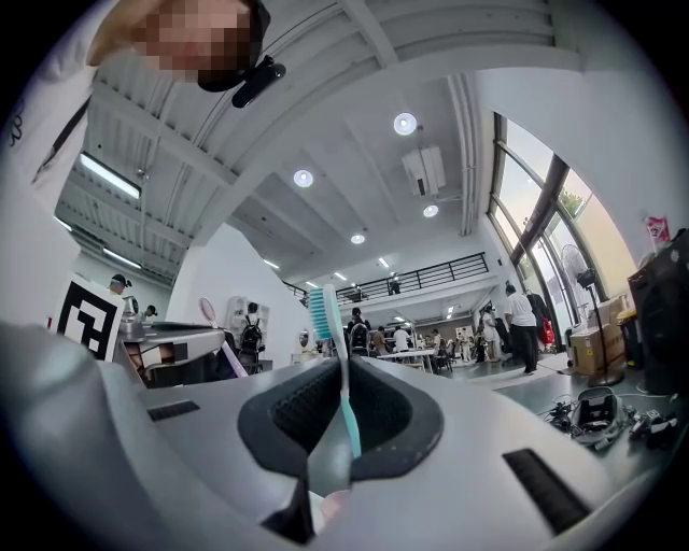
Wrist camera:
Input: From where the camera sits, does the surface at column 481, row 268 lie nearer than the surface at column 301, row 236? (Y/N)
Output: Y
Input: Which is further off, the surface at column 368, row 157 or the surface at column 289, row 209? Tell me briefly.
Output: The surface at column 289, row 209 sits farther back.
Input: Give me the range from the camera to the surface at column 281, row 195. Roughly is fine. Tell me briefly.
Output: 17 ft from the camera.
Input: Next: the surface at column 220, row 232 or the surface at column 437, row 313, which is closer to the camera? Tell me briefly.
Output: The nearer one is the surface at column 220, row 232.
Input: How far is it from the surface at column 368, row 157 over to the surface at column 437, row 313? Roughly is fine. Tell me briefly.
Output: Approximately 21 ft.
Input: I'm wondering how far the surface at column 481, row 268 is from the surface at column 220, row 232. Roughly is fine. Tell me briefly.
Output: Approximately 26 ft.
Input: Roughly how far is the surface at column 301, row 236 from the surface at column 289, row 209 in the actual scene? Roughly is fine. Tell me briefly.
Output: 5 ft or so.
